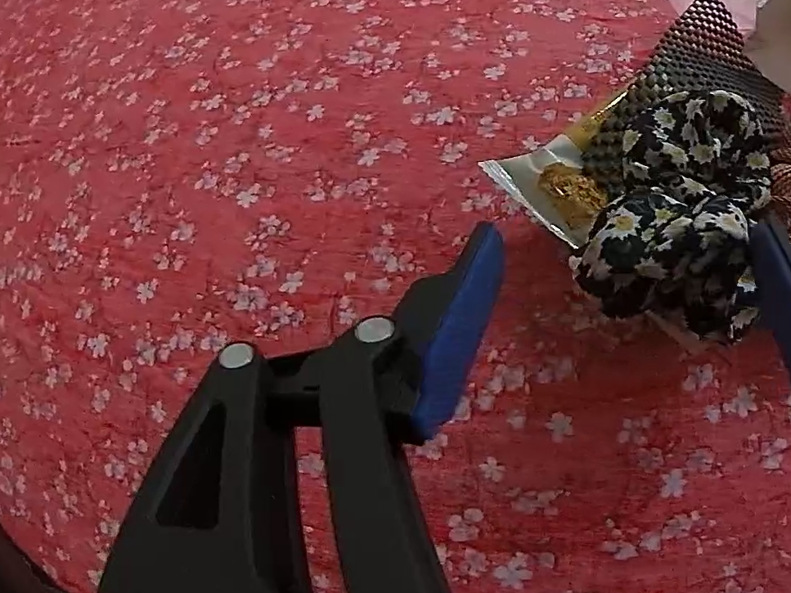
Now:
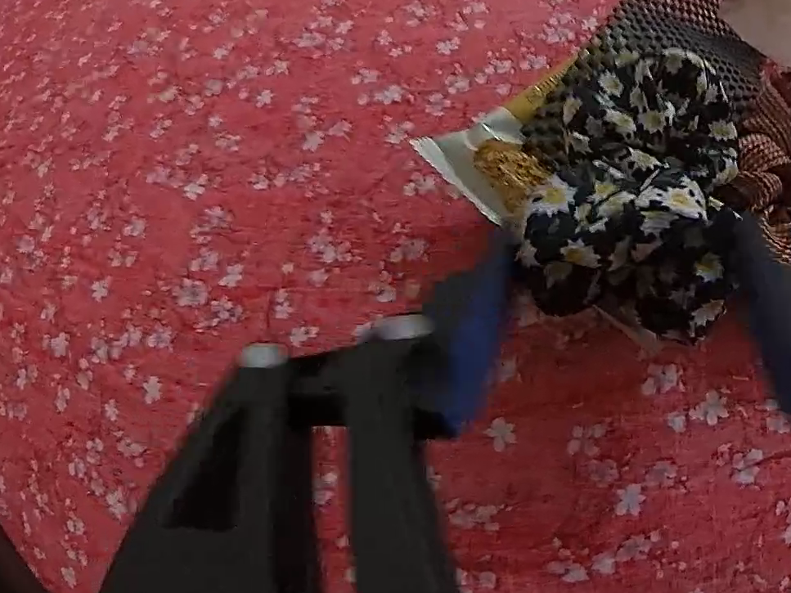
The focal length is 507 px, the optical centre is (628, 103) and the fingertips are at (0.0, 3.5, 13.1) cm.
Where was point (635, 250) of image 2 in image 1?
[694, 264]
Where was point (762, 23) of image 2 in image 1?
[783, 61]
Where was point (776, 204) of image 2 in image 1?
out of view
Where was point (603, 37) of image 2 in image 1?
[648, 73]
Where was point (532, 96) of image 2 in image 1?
[588, 125]
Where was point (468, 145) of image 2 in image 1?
[533, 168]
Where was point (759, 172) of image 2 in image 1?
[787, 197]
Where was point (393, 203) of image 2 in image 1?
[451, 218]
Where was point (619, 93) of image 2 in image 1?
[672, 127]
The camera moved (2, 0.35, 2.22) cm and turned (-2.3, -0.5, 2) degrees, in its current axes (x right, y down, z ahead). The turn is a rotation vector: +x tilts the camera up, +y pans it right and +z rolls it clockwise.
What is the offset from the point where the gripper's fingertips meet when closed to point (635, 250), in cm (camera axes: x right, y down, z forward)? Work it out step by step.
In image 1: (694, 264)
Lens distortion: small
Without the rotation = (694, 264) rotated by (2.3, 0.5, -2) degrees = (703, 240)
Parallax in x = 703 − 635 = 68 px
Pixels from centre = 703 − 628 = 75 px
Depth = (focal length × move right − pixels from centre × move ahead) / parallax = (507 × 2 − 75 × 2.22) / 68 = (1014 − 166.5) / 68 = 847.5 / 68 = 12.5 cm
Right of the camera = (x − centre x) × depth / focal length = (635 − 628) × 12.5 / 507 = 0.2 cm
Down from the camera = (y − centre y) × depth / focal length = (250 − 103) × 12.5 / 507 = 3.6 cm
Offset = (right, down, depth) − fingertips = (0.2, 3.6, 12.5) − (0.0, 3.5, 13.1) = (0.2, 0.1, -0.6) cm
Would closing now pinch that exact spot? yes
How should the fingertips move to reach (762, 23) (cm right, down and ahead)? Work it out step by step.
In image 1: (783, 61)
Lens distortion: small
Without the rotation = (783, 61) rotated by (2.3, 0.5, -2) degrees = (787, 35)
Parallax in x = 787 − 762 = 25 px
Pixels from centre = 787 − 628 = 159 px
Depth = (focal length × move right − pixels from centre × move ahead) / parallax = (507 × 2 − 159 × 2.22) / 25 = (1014 − 352.98) / 25 = 661.02 / 25 = 26.4 cm
Right of the camera ≈ 7.2 cm
Down from the camera ≈ -4.3 cm
Offset = (right, down, depth) − fingertips = (7.2, -4.3, 26.4) − (0.0, 3.5, 13.1) = (7.2, -7.8, 13.3) cm
Would closing now pinch that exact spot? no
